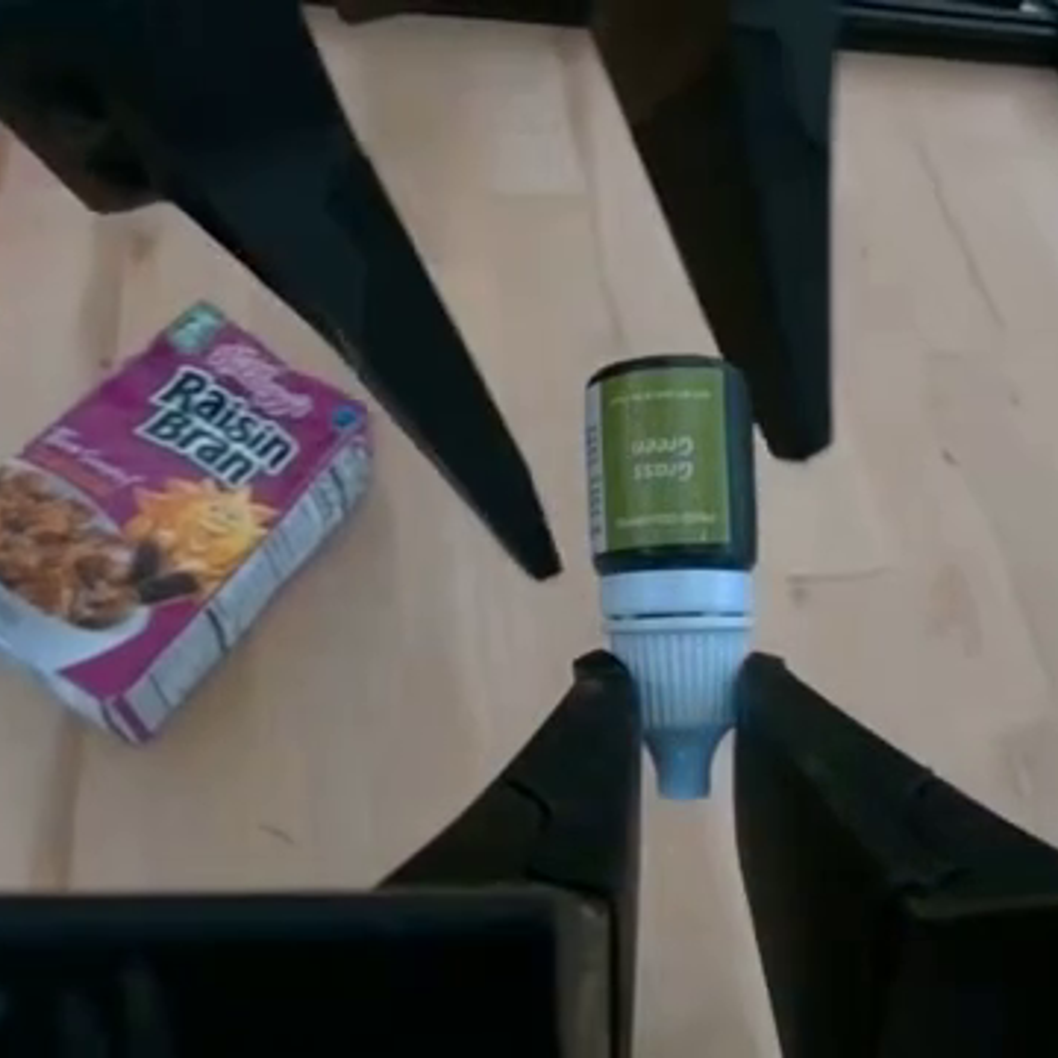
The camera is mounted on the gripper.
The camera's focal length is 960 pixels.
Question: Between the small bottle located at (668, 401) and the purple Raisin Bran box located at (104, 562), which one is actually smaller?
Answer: The small bottle

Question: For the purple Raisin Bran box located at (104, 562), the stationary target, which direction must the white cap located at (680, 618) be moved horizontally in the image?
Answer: Left

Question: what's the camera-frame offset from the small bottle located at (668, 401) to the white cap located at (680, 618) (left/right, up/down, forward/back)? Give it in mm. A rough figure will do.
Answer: 1 millimeter right; 23 millimeters down; 3 millimeters back

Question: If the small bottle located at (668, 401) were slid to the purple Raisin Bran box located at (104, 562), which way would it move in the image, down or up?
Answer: Down

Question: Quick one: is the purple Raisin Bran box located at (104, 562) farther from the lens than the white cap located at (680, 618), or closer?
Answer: Farther

